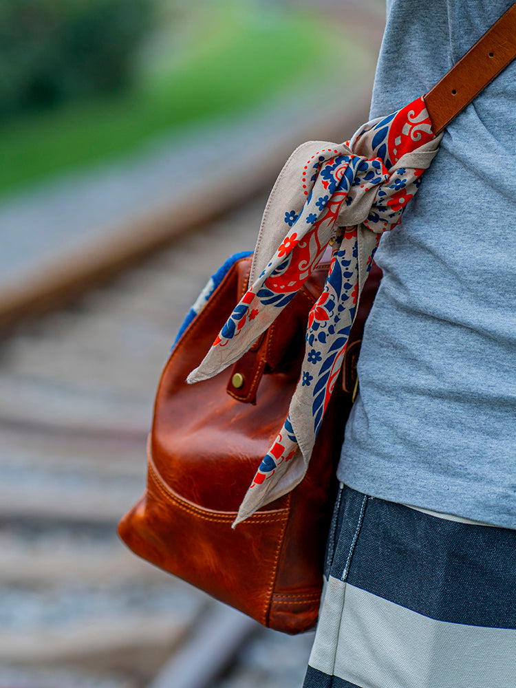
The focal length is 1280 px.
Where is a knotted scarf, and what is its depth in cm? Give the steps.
Pixel: (297, 248)
Opposite edges: (235, 523), (421, 97)
Size in the image = sqrt((421 - 235)^2 + (523 - 97)^2) = 465 px
Real size: about 32.4 cm
Distance = focal length * real size / size in the image = 1280 * 32.4 / 465 = 89.2 cm
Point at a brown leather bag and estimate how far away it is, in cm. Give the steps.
Pixel: (228, 461)
Opposite edges: (237, 607), (248, 260)
Size in the image = sqrt((248 - 237)^2 + (607 - 260)^2) = 347 px
Real size: about 26.2 cm
Distance = focal length * real size / size in the image = 1280 * 26.2 / 347 = 96.6 cm
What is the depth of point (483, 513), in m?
0.842
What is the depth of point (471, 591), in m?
0.854
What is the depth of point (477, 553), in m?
0.850
